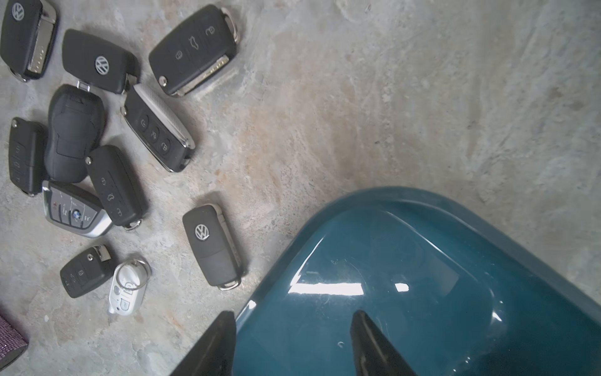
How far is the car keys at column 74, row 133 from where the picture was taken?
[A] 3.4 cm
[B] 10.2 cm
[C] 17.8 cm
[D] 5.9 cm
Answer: [C]
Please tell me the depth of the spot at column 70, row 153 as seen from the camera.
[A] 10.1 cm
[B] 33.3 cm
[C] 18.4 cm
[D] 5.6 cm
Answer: [C]
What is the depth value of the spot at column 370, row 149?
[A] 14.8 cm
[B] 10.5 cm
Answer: [A]
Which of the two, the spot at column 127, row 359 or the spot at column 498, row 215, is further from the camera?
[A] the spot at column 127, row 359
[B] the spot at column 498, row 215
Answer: [A]
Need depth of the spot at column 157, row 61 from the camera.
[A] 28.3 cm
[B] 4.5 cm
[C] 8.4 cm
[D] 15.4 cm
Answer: [D]
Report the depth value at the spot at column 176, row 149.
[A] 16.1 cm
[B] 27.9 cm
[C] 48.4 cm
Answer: [A]
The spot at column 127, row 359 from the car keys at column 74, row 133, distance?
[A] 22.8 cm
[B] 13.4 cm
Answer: [A]
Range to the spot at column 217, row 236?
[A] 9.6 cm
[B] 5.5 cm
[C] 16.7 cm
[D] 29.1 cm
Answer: [C]
